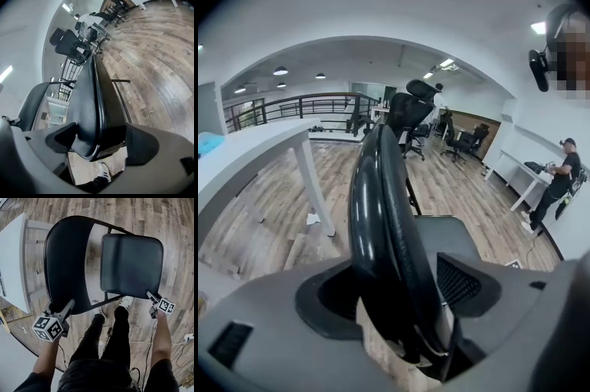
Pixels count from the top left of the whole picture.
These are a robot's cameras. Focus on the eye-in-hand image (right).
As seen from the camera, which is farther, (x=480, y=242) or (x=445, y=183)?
(x=445, y=183)

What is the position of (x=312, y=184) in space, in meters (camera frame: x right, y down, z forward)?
(-0.388, -0.053, 0.490)

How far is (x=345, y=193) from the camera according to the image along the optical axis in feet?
3.893

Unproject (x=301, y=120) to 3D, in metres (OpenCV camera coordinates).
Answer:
(-0.355, -0.287, 0.332)

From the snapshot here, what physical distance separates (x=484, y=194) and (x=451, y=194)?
2.644ft

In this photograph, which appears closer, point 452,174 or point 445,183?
point 445,183

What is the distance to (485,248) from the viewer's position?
0.928 metres

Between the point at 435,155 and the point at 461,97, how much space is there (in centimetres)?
429.2

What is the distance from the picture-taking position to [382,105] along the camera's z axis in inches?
105.32

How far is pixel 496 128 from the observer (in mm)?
2546

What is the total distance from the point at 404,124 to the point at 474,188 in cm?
163.3

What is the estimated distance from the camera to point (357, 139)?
7.759 feet

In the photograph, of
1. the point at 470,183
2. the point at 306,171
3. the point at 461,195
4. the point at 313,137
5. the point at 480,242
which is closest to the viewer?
the point at 306,171

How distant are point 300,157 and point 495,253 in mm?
1711

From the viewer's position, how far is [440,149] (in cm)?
333.2

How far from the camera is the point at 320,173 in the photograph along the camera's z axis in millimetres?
1390

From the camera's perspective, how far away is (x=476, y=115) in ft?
10.719

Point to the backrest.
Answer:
(382,199)
